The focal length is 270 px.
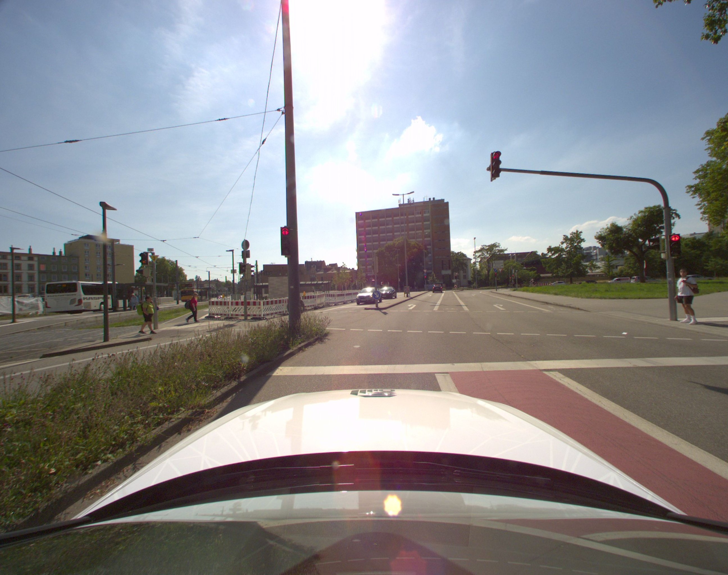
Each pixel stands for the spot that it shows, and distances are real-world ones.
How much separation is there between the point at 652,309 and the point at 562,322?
6.58 m

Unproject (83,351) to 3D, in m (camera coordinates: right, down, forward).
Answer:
(-8.53, 1.92, 8.12)

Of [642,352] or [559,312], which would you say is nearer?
[642,352]

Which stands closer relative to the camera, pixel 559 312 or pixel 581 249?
pixel 559 312

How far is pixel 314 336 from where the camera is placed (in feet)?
25.8

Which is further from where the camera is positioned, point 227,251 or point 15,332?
point 227,251

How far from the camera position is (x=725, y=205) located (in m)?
22.8

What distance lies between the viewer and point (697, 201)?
85.9 ft

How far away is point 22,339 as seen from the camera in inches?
457

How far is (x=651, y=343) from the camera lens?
6.64 meters

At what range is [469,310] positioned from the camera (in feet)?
52.8

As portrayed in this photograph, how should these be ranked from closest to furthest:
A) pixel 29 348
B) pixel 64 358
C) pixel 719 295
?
pixel 64 358 → pixel 29 348 → pixel 719 295

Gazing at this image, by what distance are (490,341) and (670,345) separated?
12.8ft

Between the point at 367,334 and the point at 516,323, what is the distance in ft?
19.3

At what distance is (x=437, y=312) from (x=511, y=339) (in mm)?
7548

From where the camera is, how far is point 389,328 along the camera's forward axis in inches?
390

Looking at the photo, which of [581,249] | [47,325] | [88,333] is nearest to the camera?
[88,333]

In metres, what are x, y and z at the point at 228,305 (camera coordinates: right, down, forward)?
(-8.44, 1.17, 16.35)

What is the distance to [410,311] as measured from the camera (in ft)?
51.5

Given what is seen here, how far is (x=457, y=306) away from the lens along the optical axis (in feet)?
61.1

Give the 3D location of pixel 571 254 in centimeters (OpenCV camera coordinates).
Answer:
(5889, -913, 7939)

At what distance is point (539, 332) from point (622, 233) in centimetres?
4705

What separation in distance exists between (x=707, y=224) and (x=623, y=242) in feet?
53.6
